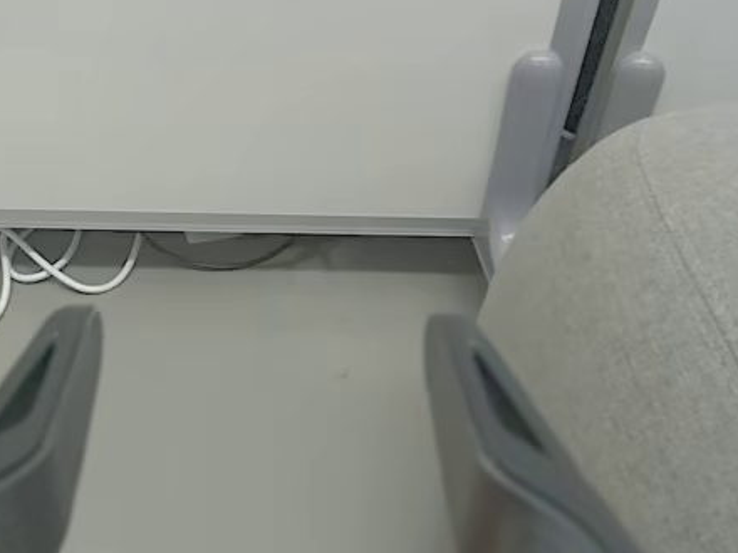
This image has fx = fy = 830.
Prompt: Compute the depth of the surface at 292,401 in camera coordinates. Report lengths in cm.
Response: 67.8 cm

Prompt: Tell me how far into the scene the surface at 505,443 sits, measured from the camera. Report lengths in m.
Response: 0.085 m

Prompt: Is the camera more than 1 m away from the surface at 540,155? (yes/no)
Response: no

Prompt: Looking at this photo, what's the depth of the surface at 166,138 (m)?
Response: 0.679 m

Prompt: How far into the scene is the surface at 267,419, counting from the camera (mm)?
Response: 660 mm

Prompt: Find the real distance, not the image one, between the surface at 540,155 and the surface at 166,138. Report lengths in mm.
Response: 319 mm

